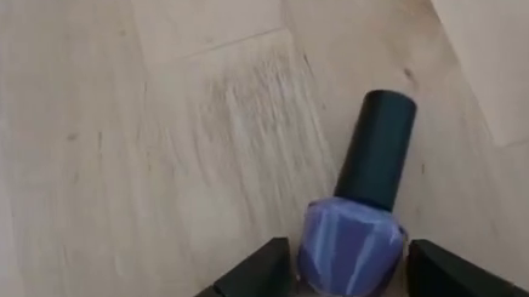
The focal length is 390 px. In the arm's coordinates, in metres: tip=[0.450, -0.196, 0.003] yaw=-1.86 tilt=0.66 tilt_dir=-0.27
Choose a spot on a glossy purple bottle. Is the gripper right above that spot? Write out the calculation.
Glossy purple bottle: pixel (350, 250)
Where the gripper would land: (346, 251)
Error right in the image: about -0.001 m
Error up in the image: about -0.002 m
Image right, in the arm's axes = (cos(yaw), sin(yaw)) = (cos(-1.86), sin(-1.86)) = (-0.285, -0.958)
Image up, in the arm's axes = (-sin(yaw), cos(yaw)) = (0.958, -0.285)
Move = error right * image right + error up * image up = -0.001 * (-0.285, -0.958) + (-0.002) * (0.958, -0.285) = (-0.002, 0.002) m
New position = tip + move = (0.450, -0.196) + (-0.002, 0.002) = (0.448, -0.194) m
Distance to move = sqrt((-0.002)^2 + 0.002^2) = 0.003 m
Lined up (within 0.02 m)? 0.003 < 0.02, so yes
